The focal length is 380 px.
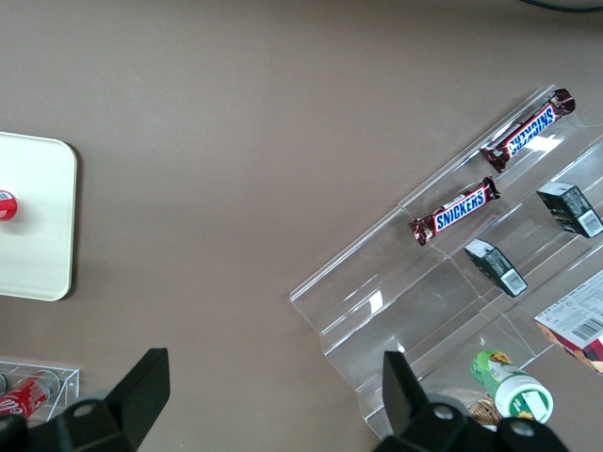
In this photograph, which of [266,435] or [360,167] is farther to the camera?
[266,435]

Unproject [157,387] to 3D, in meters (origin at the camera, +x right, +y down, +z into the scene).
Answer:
(-0.051, 0.056, 0.129)

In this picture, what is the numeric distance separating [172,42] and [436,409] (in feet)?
1.99

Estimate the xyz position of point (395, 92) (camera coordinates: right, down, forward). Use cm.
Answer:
(13.4, -19.9, 56.9)

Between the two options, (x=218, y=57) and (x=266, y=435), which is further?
(x=266, y=435)

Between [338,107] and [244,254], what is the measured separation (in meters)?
0.28

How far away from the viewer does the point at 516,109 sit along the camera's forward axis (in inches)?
22.48

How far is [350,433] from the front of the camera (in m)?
0.65

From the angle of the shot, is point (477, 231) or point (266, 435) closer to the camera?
point (477, 231)

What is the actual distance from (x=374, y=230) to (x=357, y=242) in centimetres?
3.3

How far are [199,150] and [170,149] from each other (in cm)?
4.5

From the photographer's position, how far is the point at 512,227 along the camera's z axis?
594 mm

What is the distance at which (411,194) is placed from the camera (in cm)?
59.1

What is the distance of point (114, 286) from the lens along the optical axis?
61.3 centimetres

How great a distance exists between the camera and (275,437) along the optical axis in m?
0.65

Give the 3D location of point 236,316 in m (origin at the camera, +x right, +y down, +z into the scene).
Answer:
(-0.116, 0.155, 0.618)

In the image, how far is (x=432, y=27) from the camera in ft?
1.82

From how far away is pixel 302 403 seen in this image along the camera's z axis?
2.095 feet

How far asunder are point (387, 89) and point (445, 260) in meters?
0.28

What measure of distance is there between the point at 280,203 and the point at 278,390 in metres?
0.32

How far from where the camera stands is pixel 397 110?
0.57 m
